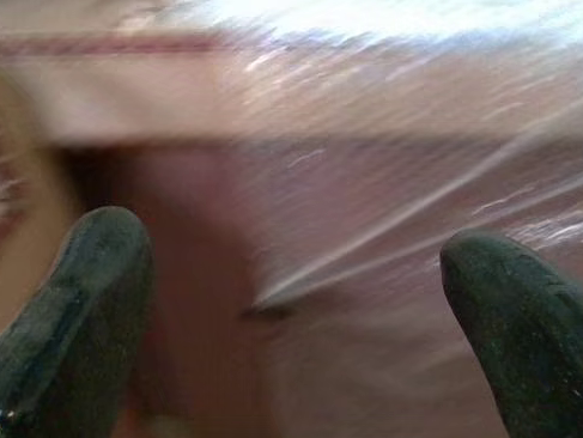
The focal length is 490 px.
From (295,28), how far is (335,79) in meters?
0.04

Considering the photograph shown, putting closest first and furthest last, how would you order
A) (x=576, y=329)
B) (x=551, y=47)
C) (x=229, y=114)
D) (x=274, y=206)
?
(x=576, y=329), (x=551, y=47), (x=229, y=114), (x=274, y=206)

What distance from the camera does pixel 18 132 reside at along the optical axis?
375mm

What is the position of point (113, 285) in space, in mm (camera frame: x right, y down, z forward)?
(-29, 11, 76)

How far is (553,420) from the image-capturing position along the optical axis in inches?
2.70

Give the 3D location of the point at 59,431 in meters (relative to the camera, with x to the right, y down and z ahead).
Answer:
(-0.030, 0.027, 0.059)

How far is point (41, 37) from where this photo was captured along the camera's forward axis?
0.38 m

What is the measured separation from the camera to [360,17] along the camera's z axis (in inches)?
13.27

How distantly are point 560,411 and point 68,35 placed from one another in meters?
0.41

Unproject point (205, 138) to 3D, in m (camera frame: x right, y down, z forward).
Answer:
(-0.070, -0.066, 0.391)

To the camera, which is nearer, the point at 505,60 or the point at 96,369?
the point at 96,369

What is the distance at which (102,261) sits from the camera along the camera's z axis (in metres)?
0.08

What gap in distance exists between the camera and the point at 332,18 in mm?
338

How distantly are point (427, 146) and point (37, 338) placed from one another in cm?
34.4

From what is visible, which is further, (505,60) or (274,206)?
(274,206)

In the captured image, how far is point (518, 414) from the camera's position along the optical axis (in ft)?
0.25

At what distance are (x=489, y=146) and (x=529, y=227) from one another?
0.10 metres

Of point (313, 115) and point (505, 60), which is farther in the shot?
point (313, 115)

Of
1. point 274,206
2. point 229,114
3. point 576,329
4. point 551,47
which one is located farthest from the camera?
point 274,206

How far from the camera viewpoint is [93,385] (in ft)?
0.23

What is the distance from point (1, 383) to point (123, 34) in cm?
36.6

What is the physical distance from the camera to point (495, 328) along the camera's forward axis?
0.274 ft
